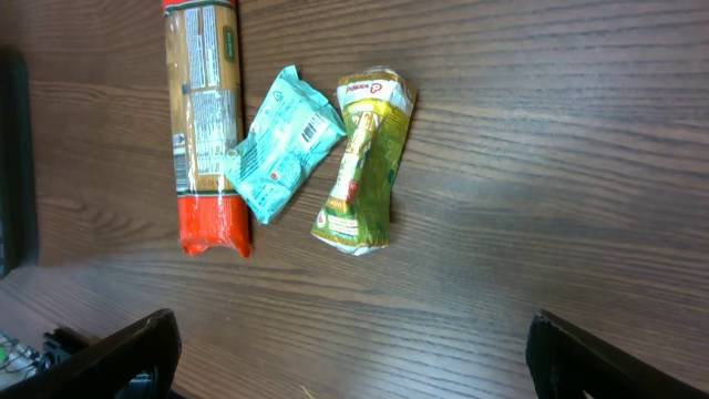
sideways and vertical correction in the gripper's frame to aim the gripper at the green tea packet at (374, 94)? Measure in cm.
1.6 centimetres right and 3.2 centimetres up

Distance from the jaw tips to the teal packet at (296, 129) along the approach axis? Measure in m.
0.235 metres

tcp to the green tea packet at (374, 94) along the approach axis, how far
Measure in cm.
19.0 centimetres

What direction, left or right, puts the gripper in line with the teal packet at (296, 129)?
Left

